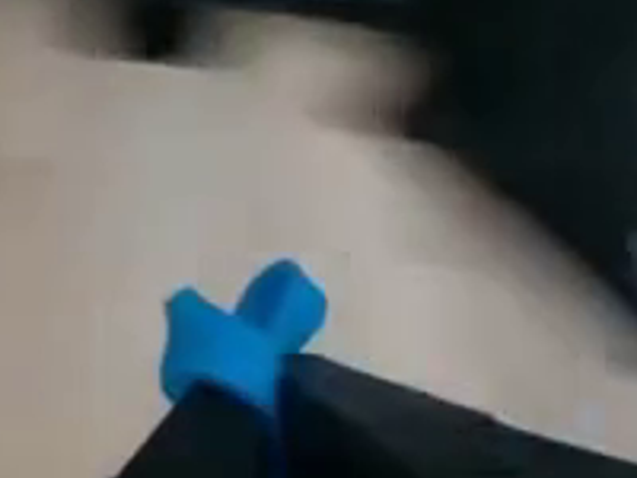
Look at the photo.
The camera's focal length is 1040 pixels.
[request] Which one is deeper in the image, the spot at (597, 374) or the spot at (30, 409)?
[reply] the spot at (597, 374)
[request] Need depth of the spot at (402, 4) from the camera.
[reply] approx. 19.6cm
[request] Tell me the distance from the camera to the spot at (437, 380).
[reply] approx. 38.8cm
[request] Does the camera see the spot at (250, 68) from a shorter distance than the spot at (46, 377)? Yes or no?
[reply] no
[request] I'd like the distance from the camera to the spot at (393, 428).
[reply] approx. 8.5cm
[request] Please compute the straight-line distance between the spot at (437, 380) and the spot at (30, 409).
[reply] approx. 15.4cm
